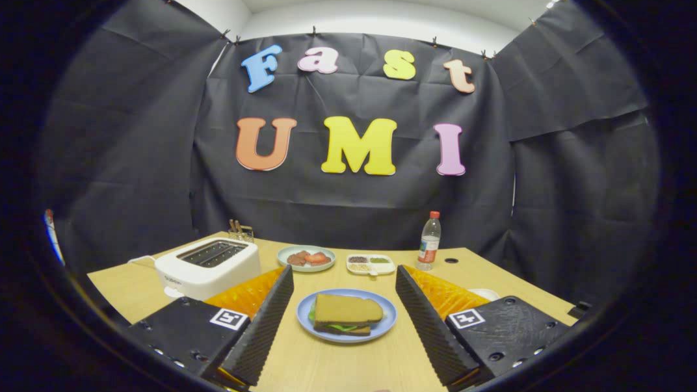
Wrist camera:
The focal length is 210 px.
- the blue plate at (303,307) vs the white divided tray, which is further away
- The white divided tray.
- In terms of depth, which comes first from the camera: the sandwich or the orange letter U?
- Pretty sure it's the sandwich.
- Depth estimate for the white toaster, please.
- Somewhere near 20.9 cm.
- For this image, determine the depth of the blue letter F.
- Around 97.6 cm.
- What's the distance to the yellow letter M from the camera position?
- Its depth is about 102.0 cm.
